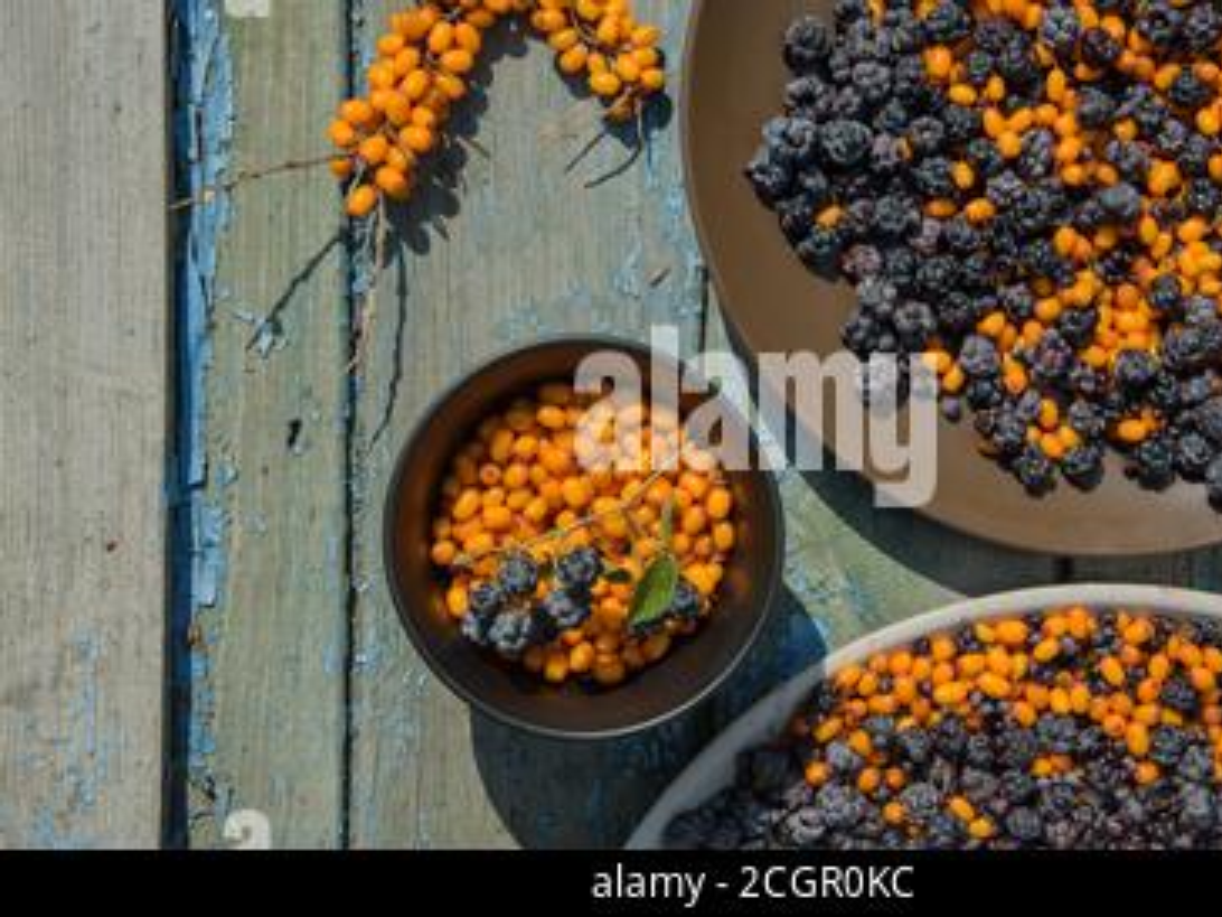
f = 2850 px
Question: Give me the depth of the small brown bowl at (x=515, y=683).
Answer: 844 mm

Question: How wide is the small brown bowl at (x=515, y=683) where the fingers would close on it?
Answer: 116 mm

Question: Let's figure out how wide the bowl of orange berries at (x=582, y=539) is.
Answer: 118 mm

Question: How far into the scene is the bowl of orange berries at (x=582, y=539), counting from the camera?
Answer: 842 mm

